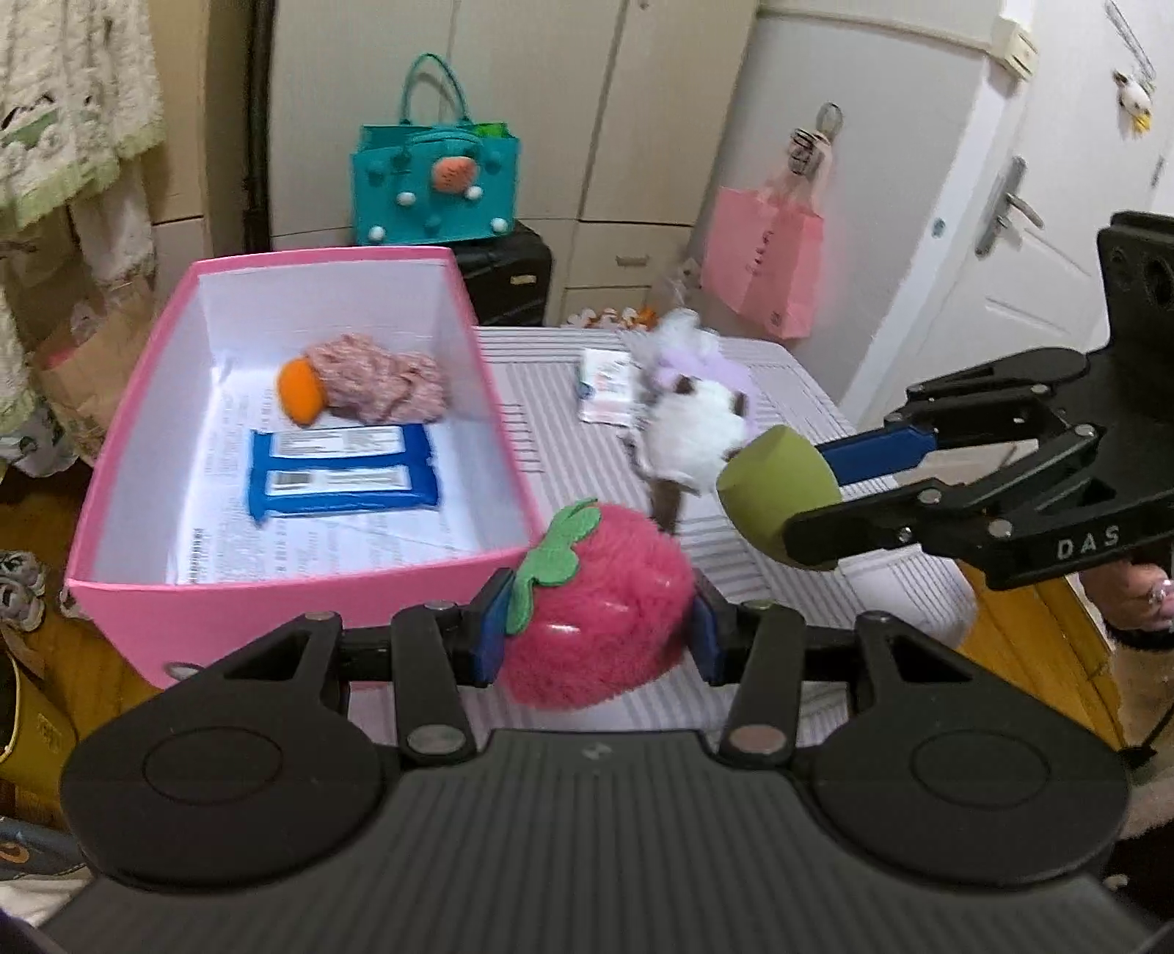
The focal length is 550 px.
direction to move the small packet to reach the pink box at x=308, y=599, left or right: left
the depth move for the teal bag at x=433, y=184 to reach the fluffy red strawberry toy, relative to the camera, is closer
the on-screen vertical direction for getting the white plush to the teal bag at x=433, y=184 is up
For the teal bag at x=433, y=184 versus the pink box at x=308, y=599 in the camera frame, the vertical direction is up.
